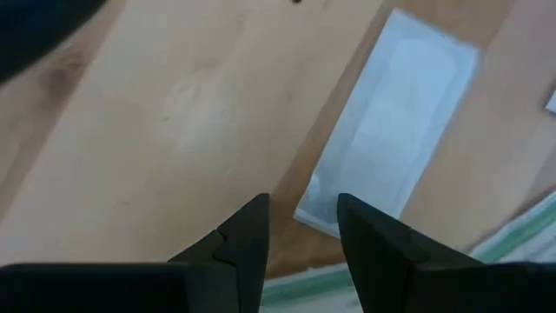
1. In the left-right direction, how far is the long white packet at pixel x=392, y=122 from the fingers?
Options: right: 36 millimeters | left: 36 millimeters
right: 36 millimeters
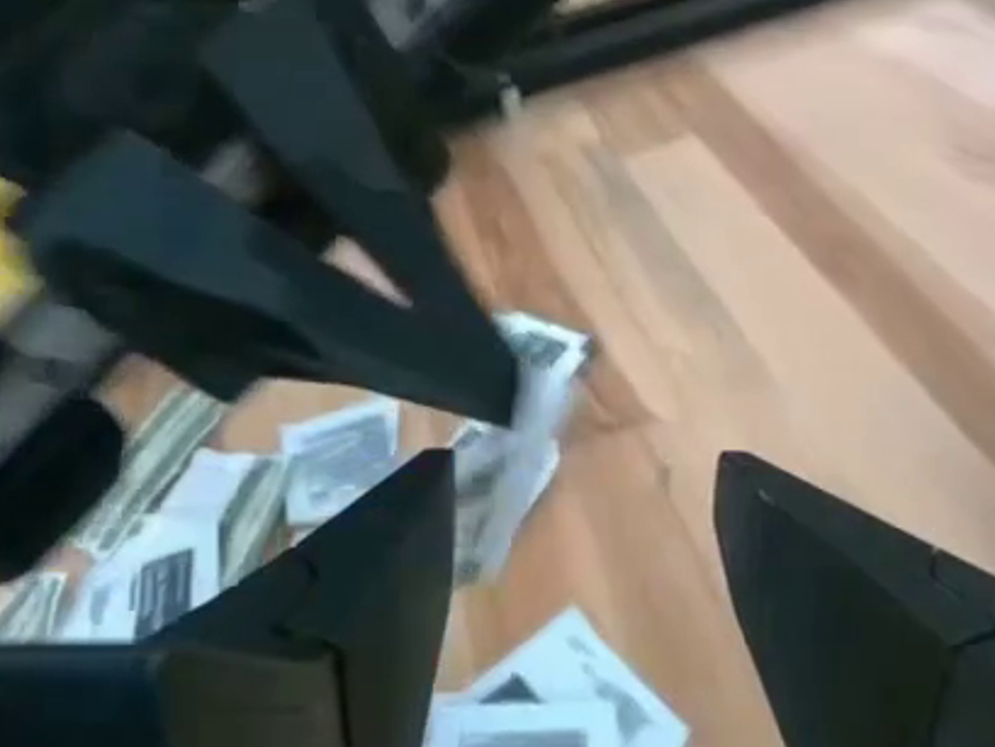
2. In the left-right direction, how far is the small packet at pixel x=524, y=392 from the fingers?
left: 12 millimeters
